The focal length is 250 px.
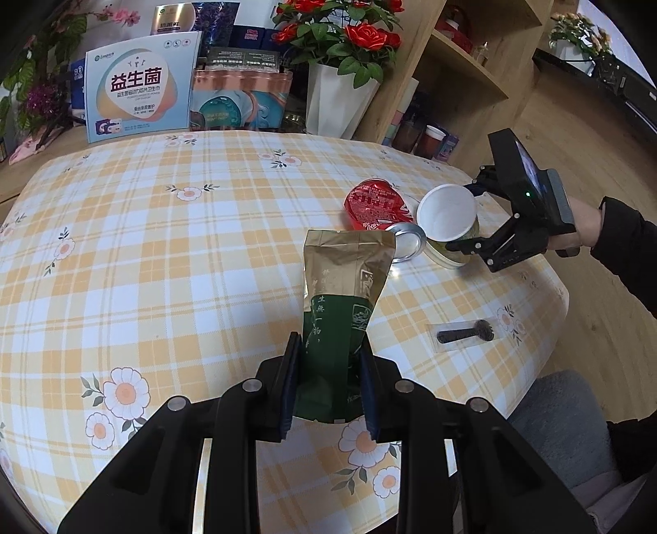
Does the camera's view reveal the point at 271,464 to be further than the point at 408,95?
No

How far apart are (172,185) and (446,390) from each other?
381 mm

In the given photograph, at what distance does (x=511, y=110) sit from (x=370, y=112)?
54.1cm

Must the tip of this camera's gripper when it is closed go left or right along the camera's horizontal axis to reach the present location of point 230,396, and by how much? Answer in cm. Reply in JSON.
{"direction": "left", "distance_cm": 3.0}

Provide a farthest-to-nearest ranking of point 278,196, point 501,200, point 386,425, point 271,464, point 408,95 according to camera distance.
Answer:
point 501,200 > point 408,95 > point 278,196 > point 271,464 > point 386,425

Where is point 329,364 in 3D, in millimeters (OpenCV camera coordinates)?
(1, 38, 100)

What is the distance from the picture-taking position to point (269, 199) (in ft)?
0.968

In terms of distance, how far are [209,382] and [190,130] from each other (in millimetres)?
489

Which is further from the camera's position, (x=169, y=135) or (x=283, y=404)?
(x=169, y=135)

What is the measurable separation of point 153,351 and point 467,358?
0.945 feet

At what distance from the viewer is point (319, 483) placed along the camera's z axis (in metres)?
0.124

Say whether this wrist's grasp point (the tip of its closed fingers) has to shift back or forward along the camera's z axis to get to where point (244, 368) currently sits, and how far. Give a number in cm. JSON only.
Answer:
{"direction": "forward", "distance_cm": 3.2}

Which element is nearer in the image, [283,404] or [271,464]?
[283,404]

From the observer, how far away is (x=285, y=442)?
5.43 inches

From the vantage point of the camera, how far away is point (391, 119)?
0.518m

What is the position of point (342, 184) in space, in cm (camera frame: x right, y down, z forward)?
(2.4, -13.6, 37.1)

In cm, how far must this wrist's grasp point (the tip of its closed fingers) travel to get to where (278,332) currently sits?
7.1

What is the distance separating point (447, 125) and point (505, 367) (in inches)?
35.70

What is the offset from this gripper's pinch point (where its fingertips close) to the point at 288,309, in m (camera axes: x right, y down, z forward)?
(-0.031, -0.004, 0.075)

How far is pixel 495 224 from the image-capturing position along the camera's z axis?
514mm

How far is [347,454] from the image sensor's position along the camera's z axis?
0.142m

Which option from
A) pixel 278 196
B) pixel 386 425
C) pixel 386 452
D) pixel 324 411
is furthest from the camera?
pixel 278 196

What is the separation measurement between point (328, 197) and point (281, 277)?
0.523ft

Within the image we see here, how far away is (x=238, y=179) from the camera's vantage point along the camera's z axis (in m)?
0.305

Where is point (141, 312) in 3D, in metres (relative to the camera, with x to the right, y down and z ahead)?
(-0.147, 0.031, 0.159)

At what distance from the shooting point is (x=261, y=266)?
0.741 ft

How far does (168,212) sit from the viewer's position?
0.762ft
